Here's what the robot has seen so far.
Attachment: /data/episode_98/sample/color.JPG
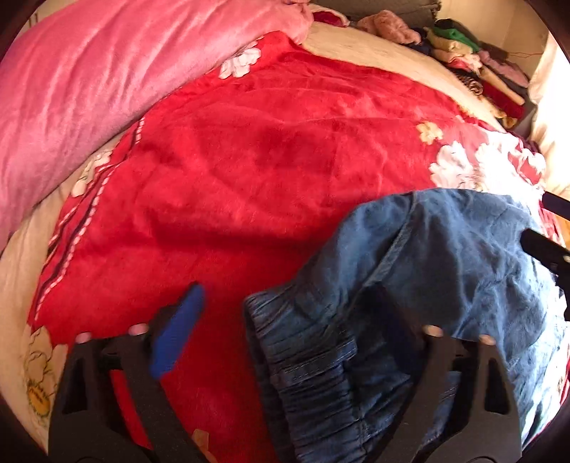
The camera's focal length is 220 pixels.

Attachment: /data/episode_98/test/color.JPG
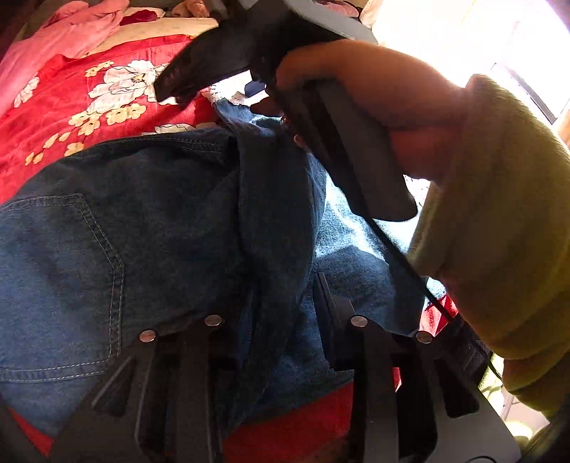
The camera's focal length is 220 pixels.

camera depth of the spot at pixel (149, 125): 15.6 centimeters
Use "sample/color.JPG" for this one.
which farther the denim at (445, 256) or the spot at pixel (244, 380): The denim at (445, 256)
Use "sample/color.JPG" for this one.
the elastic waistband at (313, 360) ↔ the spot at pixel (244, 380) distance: 3.9 centimeters
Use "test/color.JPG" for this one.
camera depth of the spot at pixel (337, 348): 6.7 centimeters
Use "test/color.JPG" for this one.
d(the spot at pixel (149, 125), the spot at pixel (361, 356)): 22.3 centimeters
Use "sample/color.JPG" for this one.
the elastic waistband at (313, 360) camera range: 8.5 centimeters
